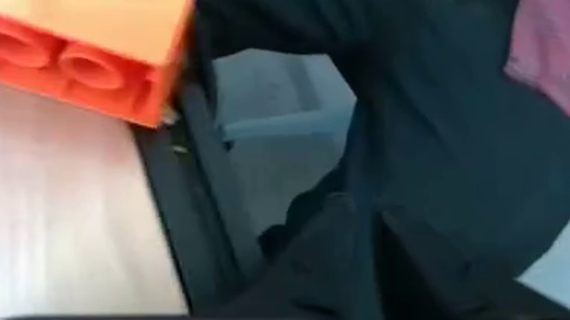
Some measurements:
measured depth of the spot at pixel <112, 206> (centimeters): 11.9
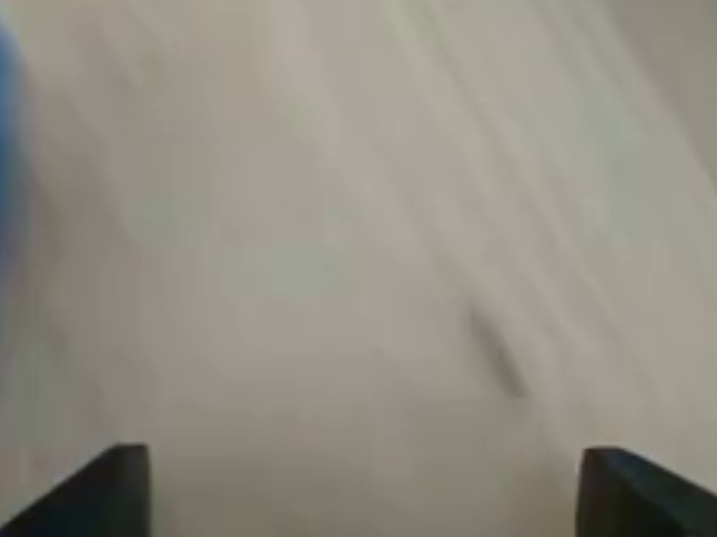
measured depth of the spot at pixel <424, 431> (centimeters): 12.0
